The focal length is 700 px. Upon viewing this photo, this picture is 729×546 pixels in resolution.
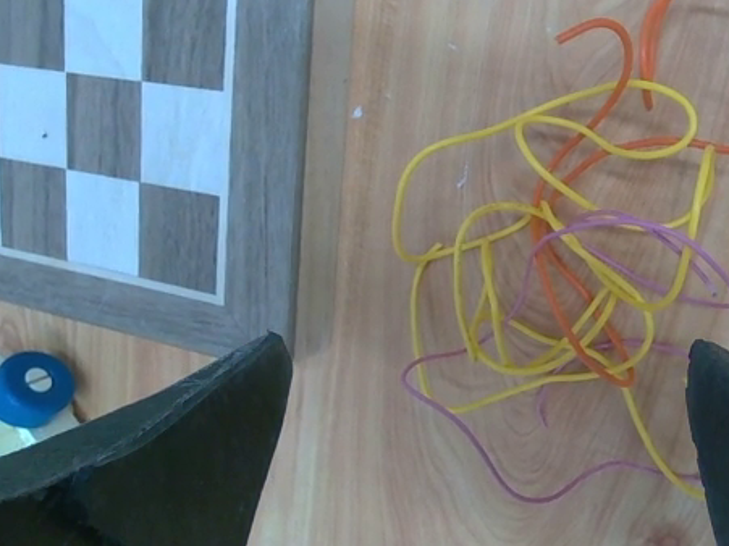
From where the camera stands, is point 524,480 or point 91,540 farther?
point 524,480

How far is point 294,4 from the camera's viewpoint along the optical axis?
0.196 metres

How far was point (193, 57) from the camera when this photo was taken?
21.5 centimetres

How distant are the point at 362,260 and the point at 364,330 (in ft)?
0.076

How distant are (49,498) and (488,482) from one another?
169mm

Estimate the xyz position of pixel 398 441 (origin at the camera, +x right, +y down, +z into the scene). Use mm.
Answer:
(12, 56, 235)

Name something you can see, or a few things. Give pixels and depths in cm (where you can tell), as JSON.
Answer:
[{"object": "fine purple strand", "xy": [673, 235]}, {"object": "brown-and-cream wooden chessboard", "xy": [36, 71], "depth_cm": 24.4}]

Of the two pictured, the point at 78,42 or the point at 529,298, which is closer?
the point at 529,298

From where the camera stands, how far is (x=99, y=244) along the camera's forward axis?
0.806 feet

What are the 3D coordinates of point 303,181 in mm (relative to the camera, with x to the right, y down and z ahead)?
(-17, -26, 208)

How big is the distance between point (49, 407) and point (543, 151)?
0.669 ft

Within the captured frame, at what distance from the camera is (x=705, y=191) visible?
173 millimetres

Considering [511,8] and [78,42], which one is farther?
[78,42]

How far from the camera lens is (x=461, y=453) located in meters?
0.225

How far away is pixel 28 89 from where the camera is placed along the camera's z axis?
247 millimetres

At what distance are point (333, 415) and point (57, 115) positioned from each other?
5.21 inches

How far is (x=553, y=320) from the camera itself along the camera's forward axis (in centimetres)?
20.2

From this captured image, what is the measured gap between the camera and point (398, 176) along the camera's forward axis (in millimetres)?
218
